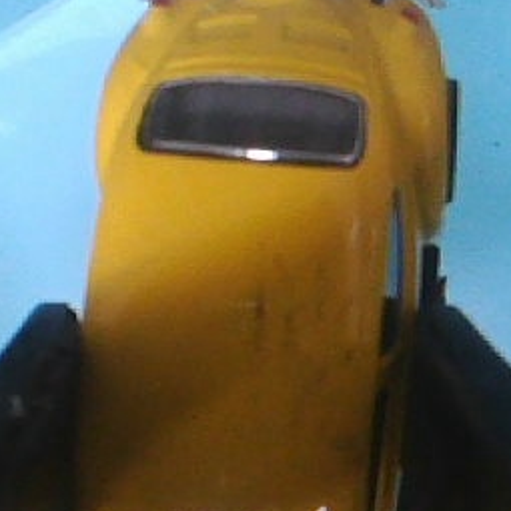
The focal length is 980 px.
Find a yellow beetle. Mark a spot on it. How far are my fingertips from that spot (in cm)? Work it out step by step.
Where the fingertips would meet: at (238, 427), depth ≈ 11.6 cm
Yellow beetle: at (277, 115), depth ≈ 10.6 cm
Ahead = object depth - fingertip depth = 10.6 - 11.6 = -1.0 cm
Right of the fingertips ≈ 0.4 cm
Down from the fingertips ≈ -3.6 cm
Distance = sqrt(ahead^2 + right^2 + down^2) = sqrt((-1.0)^2 + 0.4^2 + (-3.6)^2) = 3.8 cm
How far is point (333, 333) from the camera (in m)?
0.100
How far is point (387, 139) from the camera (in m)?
0.107
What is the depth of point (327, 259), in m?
0.101
